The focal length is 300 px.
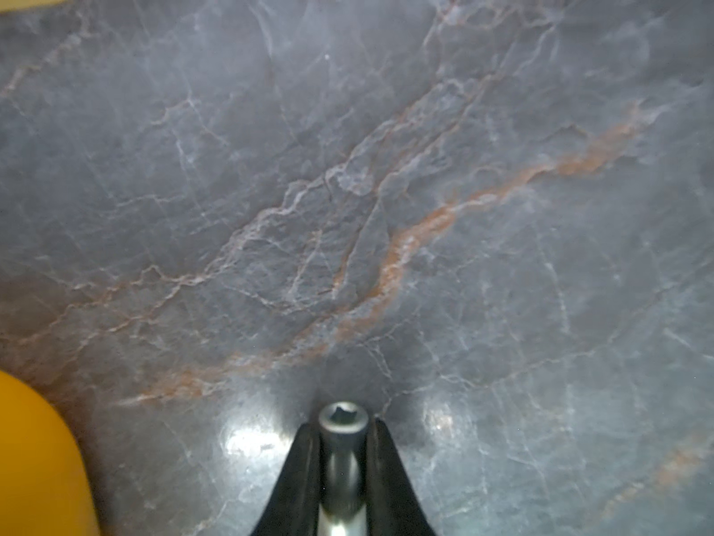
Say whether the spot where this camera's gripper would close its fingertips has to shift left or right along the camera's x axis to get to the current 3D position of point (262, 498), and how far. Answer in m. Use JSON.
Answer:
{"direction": "left", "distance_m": 0.028}

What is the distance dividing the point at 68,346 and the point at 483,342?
132mm

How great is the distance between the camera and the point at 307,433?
0.274ft

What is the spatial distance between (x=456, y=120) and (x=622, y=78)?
1.80 inches

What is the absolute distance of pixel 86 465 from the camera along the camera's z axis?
0.098 m

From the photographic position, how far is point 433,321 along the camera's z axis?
3.72 inches

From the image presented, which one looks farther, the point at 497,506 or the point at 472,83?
the point at 497,506

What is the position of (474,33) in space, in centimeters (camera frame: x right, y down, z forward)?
(3.1, -5.9, 8.3)

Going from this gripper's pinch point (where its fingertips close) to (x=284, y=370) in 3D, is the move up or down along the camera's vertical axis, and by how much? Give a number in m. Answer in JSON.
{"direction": "up", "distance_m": 0.020}

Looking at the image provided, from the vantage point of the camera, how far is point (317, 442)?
8.2 centimetres

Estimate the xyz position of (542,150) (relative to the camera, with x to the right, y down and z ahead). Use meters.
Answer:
(0.053, -0.031, 0.088)

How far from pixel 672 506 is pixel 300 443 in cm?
12.9

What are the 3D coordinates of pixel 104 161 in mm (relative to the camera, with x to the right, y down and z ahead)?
(-74, -29, 83)

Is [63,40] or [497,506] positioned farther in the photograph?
[497,506]

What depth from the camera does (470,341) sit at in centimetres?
9.6

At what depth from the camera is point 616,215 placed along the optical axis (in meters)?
0.092

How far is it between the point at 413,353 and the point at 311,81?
0.264ft

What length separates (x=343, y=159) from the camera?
8.6cm

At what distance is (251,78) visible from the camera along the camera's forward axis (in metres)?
0.082

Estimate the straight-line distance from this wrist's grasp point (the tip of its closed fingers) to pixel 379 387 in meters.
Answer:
0.019

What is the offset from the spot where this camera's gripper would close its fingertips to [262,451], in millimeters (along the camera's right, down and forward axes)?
(-27, 7, 4)

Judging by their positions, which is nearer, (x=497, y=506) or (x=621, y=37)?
(x=621, y=37)

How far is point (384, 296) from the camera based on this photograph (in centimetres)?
9.3

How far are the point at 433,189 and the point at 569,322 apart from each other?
5.8 cm

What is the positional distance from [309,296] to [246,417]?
44 mm
